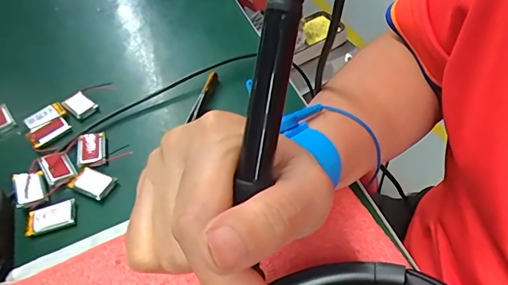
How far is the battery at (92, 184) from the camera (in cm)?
30.3
